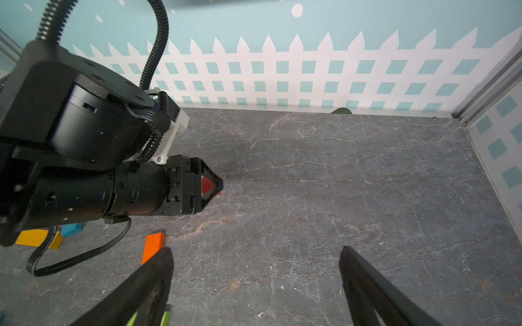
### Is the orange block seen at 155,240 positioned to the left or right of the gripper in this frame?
Left, that's it.

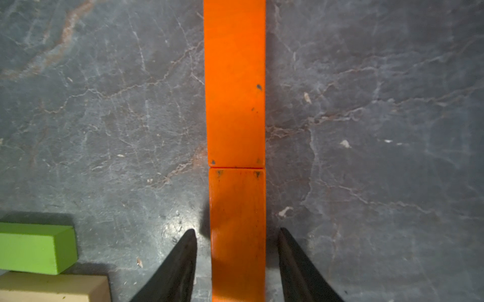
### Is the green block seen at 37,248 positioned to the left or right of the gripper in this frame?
Left, that's it.

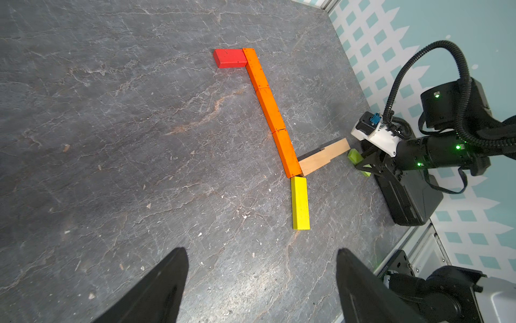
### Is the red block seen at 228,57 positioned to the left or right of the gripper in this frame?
Left, that's it.

